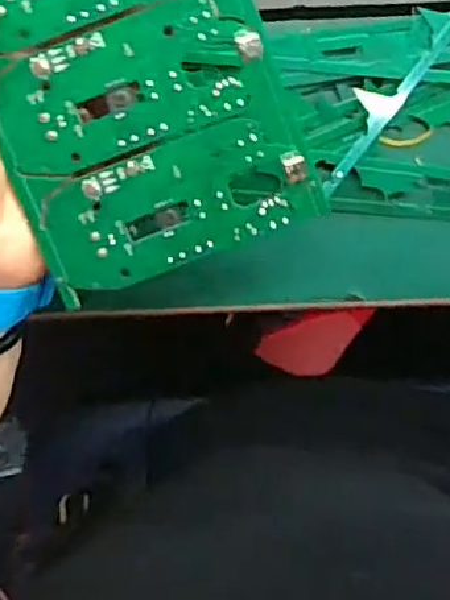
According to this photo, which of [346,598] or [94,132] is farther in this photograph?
[346,598]

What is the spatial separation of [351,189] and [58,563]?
0.695ft

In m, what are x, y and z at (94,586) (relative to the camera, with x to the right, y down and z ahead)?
(-0.057, 0.125, 0.361)

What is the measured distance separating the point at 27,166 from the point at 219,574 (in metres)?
0.21

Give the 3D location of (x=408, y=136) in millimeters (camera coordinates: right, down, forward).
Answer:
(85, -76, 355)

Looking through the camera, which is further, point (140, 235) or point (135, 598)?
point (135, 598)

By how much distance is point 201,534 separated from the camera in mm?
387

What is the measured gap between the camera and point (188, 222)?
0.978 ft

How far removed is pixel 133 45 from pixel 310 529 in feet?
0.80

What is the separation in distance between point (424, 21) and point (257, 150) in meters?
0.12

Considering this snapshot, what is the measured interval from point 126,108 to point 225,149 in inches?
1.58

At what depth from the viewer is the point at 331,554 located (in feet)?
1.25

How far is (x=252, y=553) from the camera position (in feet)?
1.25

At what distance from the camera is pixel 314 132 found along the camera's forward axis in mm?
349

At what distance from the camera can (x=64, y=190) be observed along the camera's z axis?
0.966 ft

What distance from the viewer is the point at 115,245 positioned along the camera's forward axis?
30.1cm

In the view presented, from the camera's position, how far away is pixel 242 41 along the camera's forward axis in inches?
10.95

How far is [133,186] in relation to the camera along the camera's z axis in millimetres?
295

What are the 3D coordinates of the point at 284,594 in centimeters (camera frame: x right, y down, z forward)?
(2.7, 13.4, 37.2)
